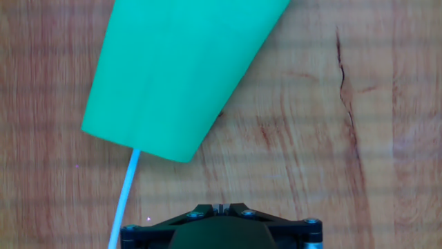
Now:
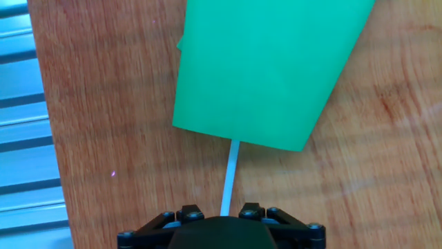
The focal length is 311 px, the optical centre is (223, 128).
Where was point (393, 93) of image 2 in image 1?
[271, 124]
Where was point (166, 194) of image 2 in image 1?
[73, 186]
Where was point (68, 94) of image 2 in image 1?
[2, 91]
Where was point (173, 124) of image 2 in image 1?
[82, 128]
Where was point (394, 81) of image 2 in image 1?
[272, 114]
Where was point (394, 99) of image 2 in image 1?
[272, 129]
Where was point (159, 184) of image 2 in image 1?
[69, 177]
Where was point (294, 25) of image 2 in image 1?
[190, 60]
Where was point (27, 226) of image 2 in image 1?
out of view
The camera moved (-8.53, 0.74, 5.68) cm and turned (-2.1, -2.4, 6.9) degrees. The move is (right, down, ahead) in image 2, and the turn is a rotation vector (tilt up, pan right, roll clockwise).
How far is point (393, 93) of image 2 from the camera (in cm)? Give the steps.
In image 1: (271, 124)
Lens distortion: small
Without the rotation = (271, 124) rotated by (2.1, 2.4, -6.9) degrees = (283, 106)
Disparity in x = 283 - 393 = -110 px
Pixels from centre = 283 - 223 = 60 px
Depth = (focal length * move right - pixels from centre * move ahead) / disparity = (311 * (-8.53) - 60 * 5.68) / (-110) = (-2652.83 - 340.8) / (-110) = -2993.63 / (-110) = 27.2 cm
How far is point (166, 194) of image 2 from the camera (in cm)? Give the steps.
In image 1: (73, 186)
Lens distortion: small
Without the rotation = (73, 186) rotated by (2.1, 2.4, -6.9) degrees = (97, 190)
Disparity in x = 97 - 166 = -69 px
Pixels from centre = 97 - 223 = -126 px
Depth = (focal length * move right - pixels from centre * move ahead) / disparity = (311 * (-8.53) - (-126) * 5.68) / (-69) = (-2652.83 - (-715.68)) / (-69) = -1937.15 / (-69) = 28.1 cm
